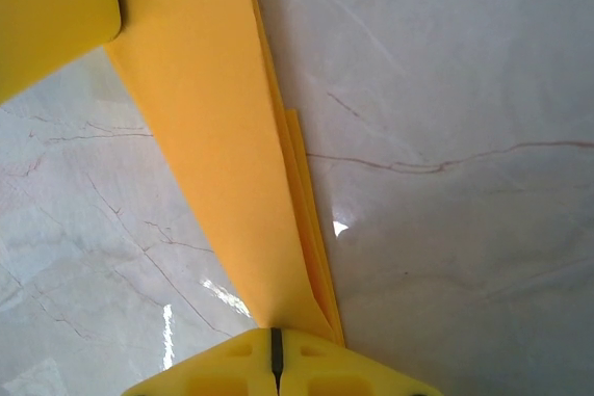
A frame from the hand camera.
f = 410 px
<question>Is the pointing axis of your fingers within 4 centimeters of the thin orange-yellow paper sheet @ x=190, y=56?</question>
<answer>No.</answer>
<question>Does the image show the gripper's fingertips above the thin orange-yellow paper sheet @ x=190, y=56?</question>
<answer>No.</answer>
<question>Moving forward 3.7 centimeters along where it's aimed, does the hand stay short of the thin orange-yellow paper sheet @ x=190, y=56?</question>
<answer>No.</answer>
